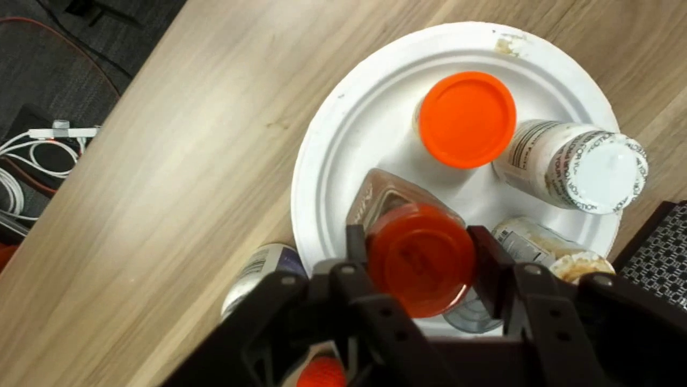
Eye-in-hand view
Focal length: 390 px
To pick up the orange-lidded cup @ x=467, y=119, how wide is it across? Tell me briefly. Best guess: 0.051 m.
The tray @ x=330, y=145 is how far from the camera? Tell me briefly. The tray @ x=330, y=145 sits about 0.244 m away.
the depth at the orange-lidded cup @ x=467, y=119? Tell me briefly. 0.207 m from the camera.
